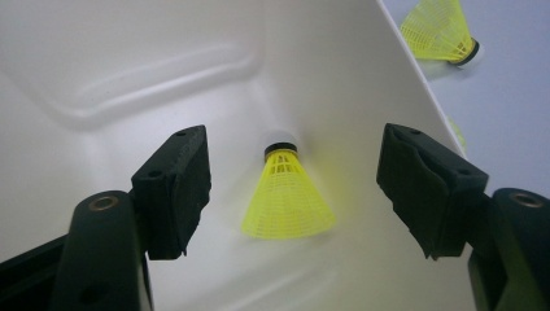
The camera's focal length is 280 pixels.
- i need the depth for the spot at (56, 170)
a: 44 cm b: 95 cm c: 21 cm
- c
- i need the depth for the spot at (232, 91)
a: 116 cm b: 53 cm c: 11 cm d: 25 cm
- d
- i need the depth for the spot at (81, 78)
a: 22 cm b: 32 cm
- a
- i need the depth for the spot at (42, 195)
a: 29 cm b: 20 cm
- b
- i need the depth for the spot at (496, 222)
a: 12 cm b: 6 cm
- b
